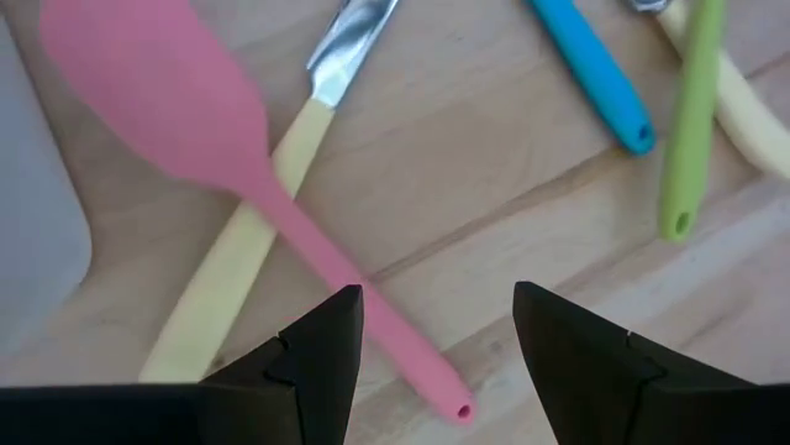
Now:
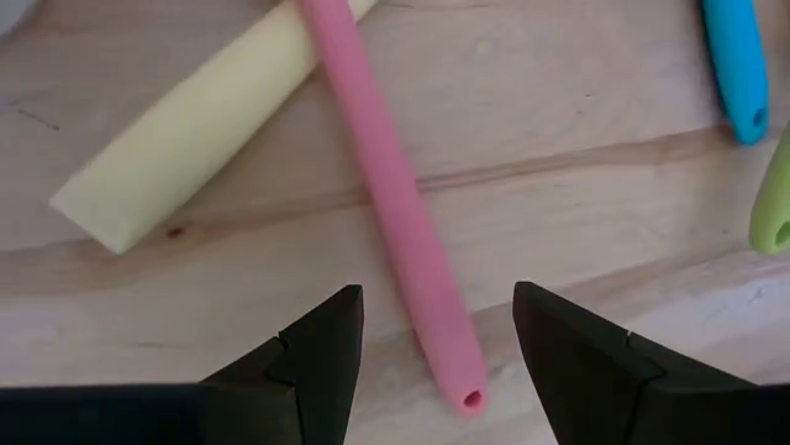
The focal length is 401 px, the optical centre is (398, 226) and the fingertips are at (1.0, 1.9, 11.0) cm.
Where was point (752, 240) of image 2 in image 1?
[660, 231]
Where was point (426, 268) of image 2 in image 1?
[398, 337]
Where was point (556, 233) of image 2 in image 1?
[499, 271]
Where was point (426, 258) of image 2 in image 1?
[396, 330]
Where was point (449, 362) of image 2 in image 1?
[437, 389]
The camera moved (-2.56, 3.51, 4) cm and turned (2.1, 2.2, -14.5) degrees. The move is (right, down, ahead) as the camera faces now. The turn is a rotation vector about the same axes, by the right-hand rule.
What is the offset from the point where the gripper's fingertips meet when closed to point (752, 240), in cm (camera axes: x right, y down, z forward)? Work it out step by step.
In image 1: (660, 231)
Lens distortion: small
With the camera's turn undone = (660, 231) rotated by (-2.1, -2.2, 14.5) degrees = (629, 308)
Disparity in x = 629 − 752 = -123 px
Pixels from centre = 629 − 398 = 231 px
Depth = (focal length × move right − pixels from centre × move ahead) / disparity = (401 × (-2.56) − 231 × 4) / (-123) = (-1026.56 − 924) / (-123) = -1950.56 / (-123) = 15.9 cm
Right of the camera ≈ 14.3 cm
Down from the camera ≈ 0.6 cm
Offset = (right, down, depth) − fingertips = (14.3, 0.6, 15.9) − (1.0, 1.9, 11.0) = (13.3, -1.3, 4.9) cm
If I closed now, would that point be between the fingertips? no
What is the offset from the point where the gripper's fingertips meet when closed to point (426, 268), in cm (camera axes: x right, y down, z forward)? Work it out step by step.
In image 1: (398, 337)
Lens distortion: small
With the camera's turn undone = (398, 337) rotated by (-2.1, -2.2, 14.5) degrees = (353, 348)
Disparity in y = 348 − 268 = 80 px
Pixels from centre = 348 − 226 = 122 px
Depth = (focal length × move down − pixels from centre × move ahead) / disparity = (401 × 3.51 − 122 × 4) / 80 = (1407.51 − 488) / 80 = 919.51 / 80 = 11.5 cm
Right of the camera = (x − centre x) × depth / focal length = (426 − 398) × 11.5 / 401 = 0.8 cm
Down from the camera = (y − centre y) × depth / focal length = (268 − 226) × 11.5 / 401 = 1.2 cm
Offset = (right, down, depth) − fingertips = (0.8, 1.2, 11.5) − (1.0, 1.9, 11.0) = (-0.2, -0.7, 0.5) cm
If I closed now, would that point be between the fingertips? maybe
